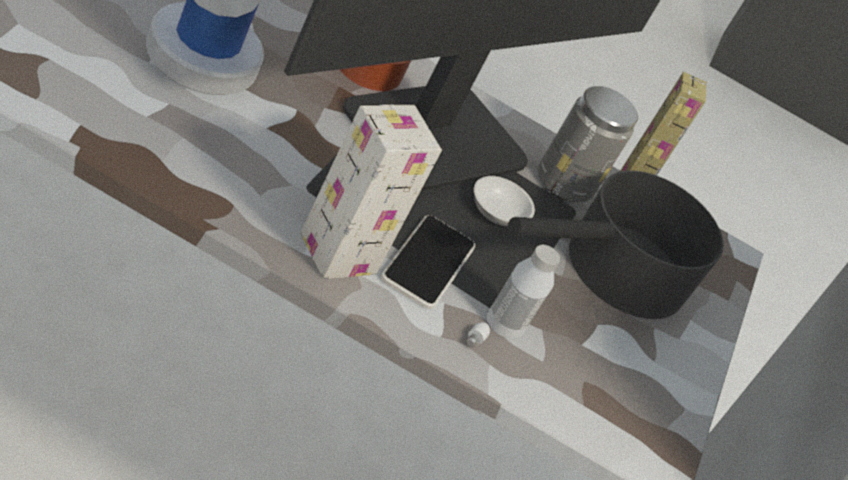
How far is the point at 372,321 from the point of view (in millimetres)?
1684

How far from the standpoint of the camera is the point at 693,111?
6.291 ft

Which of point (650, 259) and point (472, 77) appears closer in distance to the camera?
point (650, 259)

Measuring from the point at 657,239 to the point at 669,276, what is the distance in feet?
0.548

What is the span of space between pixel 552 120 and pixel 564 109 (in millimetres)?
64

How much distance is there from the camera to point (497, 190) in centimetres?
192.5

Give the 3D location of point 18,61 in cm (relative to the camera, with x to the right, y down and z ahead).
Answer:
(-47.1, -20.7, 176.3)

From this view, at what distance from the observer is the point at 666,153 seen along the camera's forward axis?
6.441 feet

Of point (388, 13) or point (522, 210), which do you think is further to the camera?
point (522, 210)

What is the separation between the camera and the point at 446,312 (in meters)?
1.742

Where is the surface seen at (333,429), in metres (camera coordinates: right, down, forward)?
(-0.142, 0.297, 2.379)

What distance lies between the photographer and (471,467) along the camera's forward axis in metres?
2.435

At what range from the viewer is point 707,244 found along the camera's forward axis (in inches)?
75.53

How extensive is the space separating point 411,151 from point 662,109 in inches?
19.29

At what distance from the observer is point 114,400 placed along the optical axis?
2.252 meters

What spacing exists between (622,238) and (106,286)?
952mm

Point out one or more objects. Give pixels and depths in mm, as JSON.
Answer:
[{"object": "phone", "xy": [428, 262], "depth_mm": 1777}, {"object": "box", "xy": [369, 190], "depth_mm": 1615}]

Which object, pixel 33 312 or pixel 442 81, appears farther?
pixel 33 312
